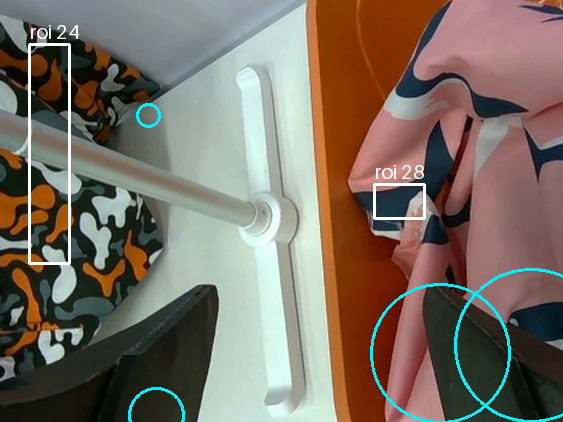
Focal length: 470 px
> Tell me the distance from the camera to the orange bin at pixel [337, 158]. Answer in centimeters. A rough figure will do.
29 centimetres
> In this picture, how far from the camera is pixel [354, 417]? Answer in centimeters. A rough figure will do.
23 centimetres
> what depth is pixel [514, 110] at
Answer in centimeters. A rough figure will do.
17 centimetres
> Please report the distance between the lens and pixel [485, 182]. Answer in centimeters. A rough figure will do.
21 centimetres
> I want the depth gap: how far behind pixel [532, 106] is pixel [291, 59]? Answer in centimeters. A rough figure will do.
38 centimetres
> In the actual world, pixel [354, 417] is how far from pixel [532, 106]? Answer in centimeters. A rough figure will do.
17 centimetres
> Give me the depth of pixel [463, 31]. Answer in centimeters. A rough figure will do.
18 centimetres
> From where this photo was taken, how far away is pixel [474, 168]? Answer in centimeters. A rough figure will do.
22 centimetres
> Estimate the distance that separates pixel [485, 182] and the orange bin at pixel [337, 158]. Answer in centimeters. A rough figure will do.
10 centimetres
